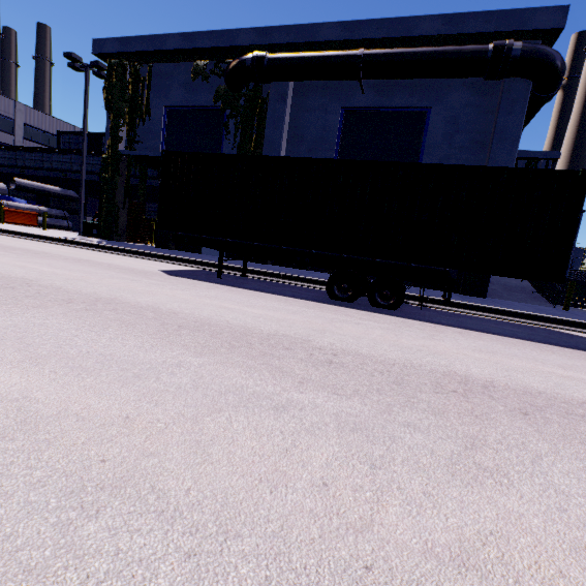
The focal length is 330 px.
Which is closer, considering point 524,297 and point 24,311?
point 24,311

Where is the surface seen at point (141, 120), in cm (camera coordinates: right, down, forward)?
(-859, -976, 1920)

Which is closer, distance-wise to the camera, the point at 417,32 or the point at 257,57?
the point at 417,32

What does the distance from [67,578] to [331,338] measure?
147 inches

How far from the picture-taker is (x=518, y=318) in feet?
31.1

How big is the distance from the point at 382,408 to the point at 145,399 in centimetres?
174

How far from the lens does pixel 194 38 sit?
1644 cm

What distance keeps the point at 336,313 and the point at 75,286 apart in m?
4.74

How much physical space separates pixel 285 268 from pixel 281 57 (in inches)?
359

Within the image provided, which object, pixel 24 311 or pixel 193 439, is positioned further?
pixel 24 311

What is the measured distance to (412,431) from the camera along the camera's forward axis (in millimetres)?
2257

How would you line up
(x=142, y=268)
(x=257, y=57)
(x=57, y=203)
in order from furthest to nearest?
(x=57, y=203)
(x=257, y=57)
(x=142, y=268)

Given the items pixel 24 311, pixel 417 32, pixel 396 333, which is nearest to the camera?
pixel 24 311

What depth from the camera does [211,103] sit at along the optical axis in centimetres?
1766

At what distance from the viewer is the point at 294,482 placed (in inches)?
63.5

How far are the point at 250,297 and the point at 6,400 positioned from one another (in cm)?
536

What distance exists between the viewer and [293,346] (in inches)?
155

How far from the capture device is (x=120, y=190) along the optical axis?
782 inches

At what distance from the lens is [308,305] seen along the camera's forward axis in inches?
284

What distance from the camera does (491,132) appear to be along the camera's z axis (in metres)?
13.6

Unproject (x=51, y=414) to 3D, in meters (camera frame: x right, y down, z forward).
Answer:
(-1.39, 0.71, 1.93)

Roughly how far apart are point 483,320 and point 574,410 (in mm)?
5992

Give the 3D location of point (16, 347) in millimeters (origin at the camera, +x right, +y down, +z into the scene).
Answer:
(-2333, 468, 2848)
